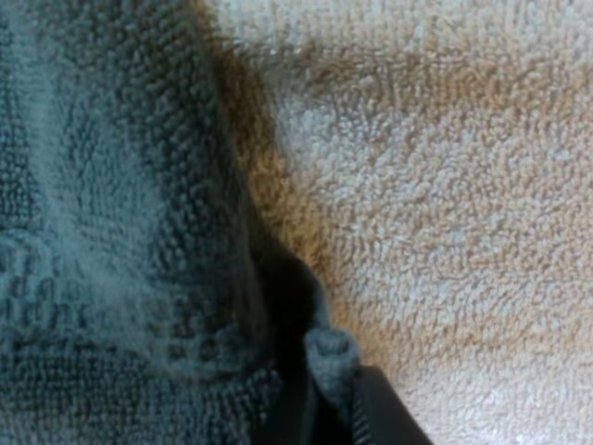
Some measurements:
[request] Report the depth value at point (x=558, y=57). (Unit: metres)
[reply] Approximately 0.134 m.
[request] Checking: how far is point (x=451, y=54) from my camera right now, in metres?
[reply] Approximately 0.132 m.
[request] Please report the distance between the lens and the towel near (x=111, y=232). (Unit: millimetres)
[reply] Approximately 136 mm.
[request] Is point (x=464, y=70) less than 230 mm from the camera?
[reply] Yes.
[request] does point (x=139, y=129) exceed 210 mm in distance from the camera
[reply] No.
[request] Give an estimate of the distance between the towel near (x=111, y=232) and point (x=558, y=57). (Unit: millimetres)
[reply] Approximately 113 mm.
